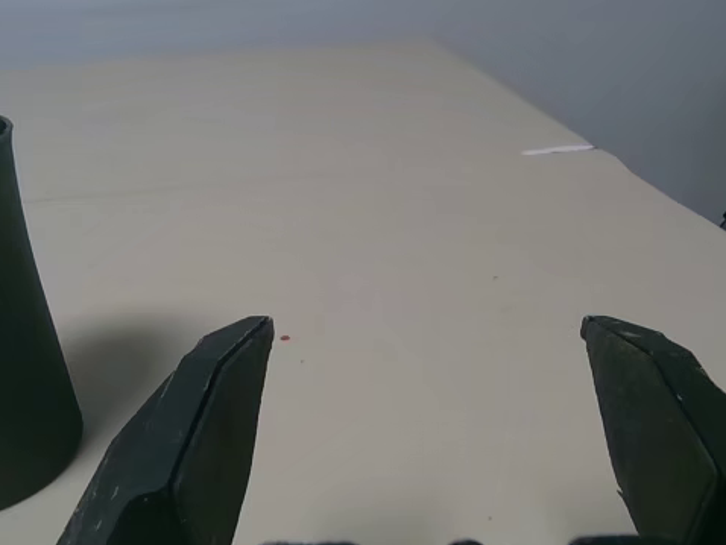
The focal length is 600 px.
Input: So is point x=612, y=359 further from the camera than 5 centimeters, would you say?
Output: yes
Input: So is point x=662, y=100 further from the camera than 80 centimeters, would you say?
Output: yes
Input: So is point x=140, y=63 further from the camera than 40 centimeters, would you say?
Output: yes
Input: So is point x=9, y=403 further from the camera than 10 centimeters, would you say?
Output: yes
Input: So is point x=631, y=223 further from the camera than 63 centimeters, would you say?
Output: no
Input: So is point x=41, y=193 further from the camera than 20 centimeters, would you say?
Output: yes
